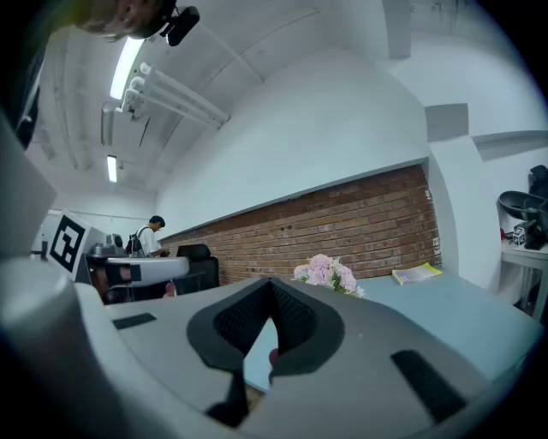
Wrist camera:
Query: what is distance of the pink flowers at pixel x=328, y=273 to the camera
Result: 29.3 centimeters
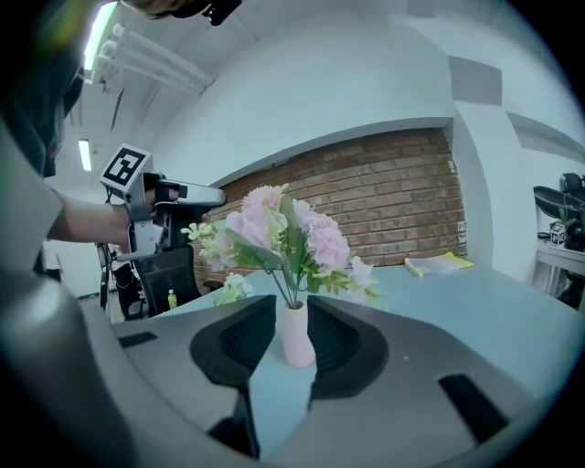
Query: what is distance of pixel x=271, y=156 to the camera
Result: 71.5 centimeters
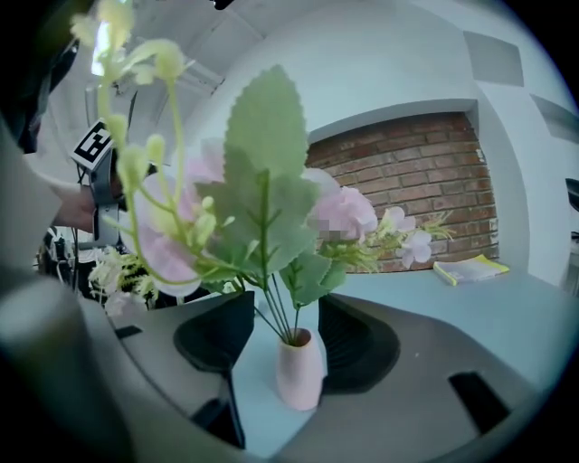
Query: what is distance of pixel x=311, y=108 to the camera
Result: 52.5 centimeters
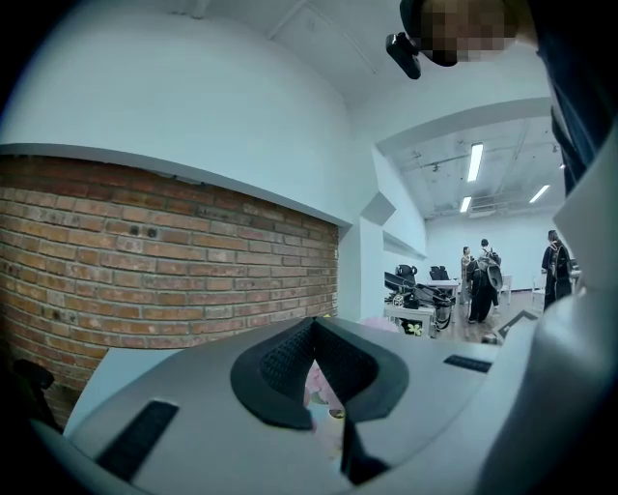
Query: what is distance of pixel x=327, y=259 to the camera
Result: 99.6 centimeters
